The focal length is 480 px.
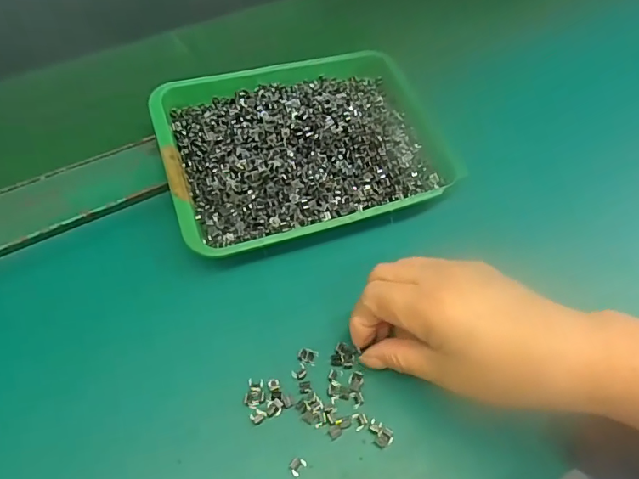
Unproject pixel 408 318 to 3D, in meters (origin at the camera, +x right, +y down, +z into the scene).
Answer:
(0.046, 0.041, 0.250)

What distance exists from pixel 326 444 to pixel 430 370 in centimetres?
7.3

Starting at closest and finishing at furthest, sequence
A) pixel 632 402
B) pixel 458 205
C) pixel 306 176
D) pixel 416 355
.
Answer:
1. pixel 632 402
2. pixel 416 355
3. pixel 306 176
4. pixel 458 205

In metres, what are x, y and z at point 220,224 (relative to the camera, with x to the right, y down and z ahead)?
(-0.070, -0.010, 0.339)

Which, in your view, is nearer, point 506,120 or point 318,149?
point 318,149

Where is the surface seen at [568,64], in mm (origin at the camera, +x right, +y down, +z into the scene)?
(289, -203, 562)

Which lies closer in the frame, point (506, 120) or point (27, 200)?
point (27, 200)

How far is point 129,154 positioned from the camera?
384 millimetres

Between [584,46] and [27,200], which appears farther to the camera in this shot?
[584,46]

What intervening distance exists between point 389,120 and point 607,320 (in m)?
0.224

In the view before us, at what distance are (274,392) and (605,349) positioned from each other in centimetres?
17.5

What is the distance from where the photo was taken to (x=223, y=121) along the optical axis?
1.244 ft

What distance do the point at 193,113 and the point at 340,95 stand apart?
0.404 ft

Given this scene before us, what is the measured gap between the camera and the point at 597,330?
0.235m

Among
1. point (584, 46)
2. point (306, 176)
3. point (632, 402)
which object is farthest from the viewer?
point (584, 46)

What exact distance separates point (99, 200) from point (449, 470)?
0.299m

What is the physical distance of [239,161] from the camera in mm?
356

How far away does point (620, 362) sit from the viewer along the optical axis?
22.2 cm

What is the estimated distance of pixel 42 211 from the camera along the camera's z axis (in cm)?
35.0

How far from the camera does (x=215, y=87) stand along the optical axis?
1.332 feet

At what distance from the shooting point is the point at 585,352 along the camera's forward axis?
226mm

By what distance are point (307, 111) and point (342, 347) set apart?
187 mm

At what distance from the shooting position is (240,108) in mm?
386
